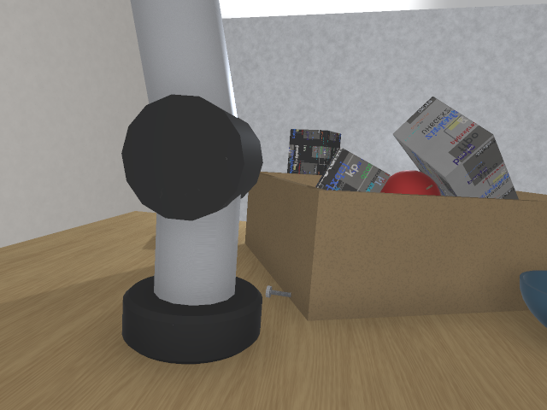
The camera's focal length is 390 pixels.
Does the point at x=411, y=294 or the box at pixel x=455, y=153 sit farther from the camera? box at pixel x=455, y=153
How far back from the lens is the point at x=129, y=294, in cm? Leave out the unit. 29.5
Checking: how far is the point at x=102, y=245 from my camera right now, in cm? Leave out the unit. 56.2
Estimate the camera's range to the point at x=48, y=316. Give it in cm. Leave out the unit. 32.5
